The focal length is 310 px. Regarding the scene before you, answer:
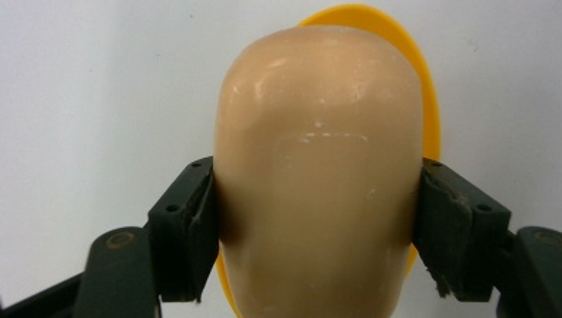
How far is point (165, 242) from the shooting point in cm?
7.0

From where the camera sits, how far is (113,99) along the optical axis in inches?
7.64

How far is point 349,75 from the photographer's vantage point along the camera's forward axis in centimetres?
7.2

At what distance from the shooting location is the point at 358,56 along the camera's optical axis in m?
0.07

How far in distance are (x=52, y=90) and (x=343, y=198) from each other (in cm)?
21.7

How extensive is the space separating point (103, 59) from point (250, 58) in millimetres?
160

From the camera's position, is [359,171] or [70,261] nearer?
[359,171]

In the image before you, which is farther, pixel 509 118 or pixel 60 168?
pixel 60 168

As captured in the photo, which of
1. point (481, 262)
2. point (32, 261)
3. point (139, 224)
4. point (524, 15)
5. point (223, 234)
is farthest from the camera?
point (32, 261)

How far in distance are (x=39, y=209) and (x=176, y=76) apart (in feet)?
0.46

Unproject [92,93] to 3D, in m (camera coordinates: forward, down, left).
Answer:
(0.198, -0.041, 0.120)

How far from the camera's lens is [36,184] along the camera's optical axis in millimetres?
216

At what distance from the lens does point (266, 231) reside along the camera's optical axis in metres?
0.08

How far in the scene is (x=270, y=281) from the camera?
83mm

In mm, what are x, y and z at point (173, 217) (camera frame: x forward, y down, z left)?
(69, 13, 23)

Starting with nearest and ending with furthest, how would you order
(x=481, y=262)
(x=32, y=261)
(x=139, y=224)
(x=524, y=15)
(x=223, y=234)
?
(x=481, y=262) → (x=223, y=234) → (x=524, y=15) → (x=139, y=224) → (x=32, y=261)

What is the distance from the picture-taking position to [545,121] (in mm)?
138

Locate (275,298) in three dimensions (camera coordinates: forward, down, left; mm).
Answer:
(84, 38, 1)

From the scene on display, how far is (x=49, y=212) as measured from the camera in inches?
8.51

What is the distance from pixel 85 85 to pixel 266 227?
0.594ft

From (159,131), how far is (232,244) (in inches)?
4.88

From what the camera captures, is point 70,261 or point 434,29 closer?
point 434,29

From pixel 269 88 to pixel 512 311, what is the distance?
0.230 feet
